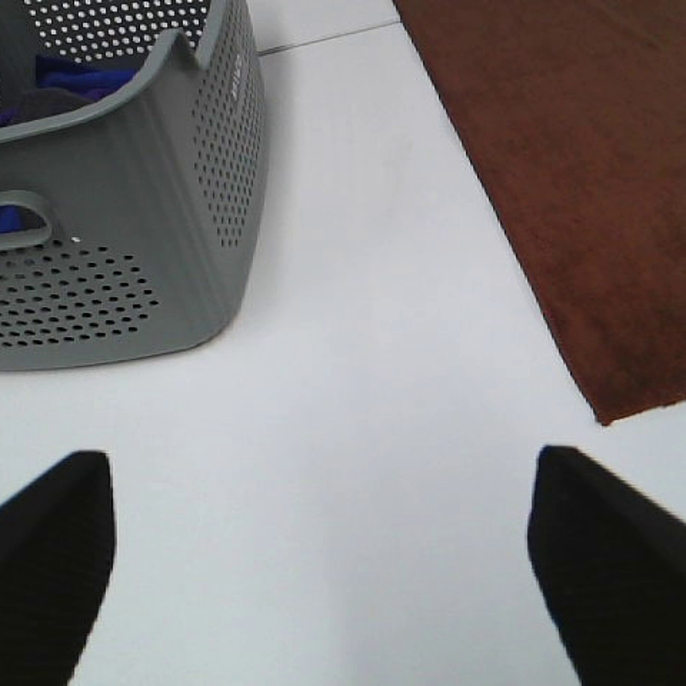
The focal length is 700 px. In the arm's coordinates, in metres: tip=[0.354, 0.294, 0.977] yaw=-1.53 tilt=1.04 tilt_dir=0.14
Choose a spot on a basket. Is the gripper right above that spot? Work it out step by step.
Basket: at (82, 215)
Spot straight below the gripper: below the picture
Offset right in the picture ≈ -0.142 m
Offset up in the picture ≈ 0.219 m
Picture right, in the arm's axes = (cos(yaw), sin(yaw)) = (cos(-1.53), sin(-1.53)) = (0.041, -0.999)
Picture up, in the arm's axes = (-sin(yaw), cos(yaw)) = (0.999, 0.041)
Move = offset right · picture right + offset up · picture up = -0.142 · (0.041, -0.999) + 0.219 · (0.999, 0.041) = (0.213, 0.151) m
New position = tip + move = (0.354, 0.294) + (0.213, 0.151) = (0.567, 0.445) m
Length of the move = √(0.213² + 0.151²) = 0.261 m
Lined up (within 0.02 m)? 0.261 ≥ 0.02, so no
